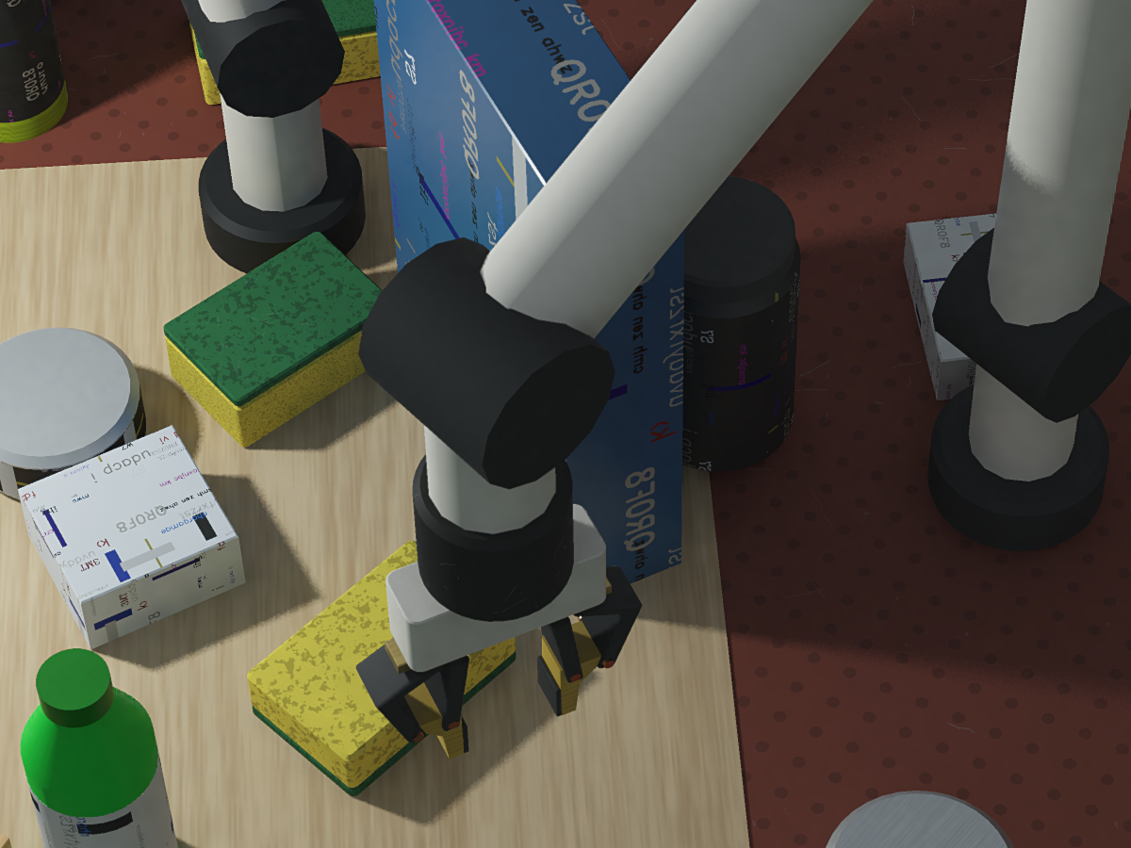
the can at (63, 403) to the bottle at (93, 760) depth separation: 0.22 m
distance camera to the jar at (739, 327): 1.60 m
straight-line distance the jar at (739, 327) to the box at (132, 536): 0.29 m
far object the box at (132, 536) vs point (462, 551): the box at (132, 536)
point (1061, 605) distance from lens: 1.64 m
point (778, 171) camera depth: 1.81 m
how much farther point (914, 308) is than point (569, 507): 0.41 m
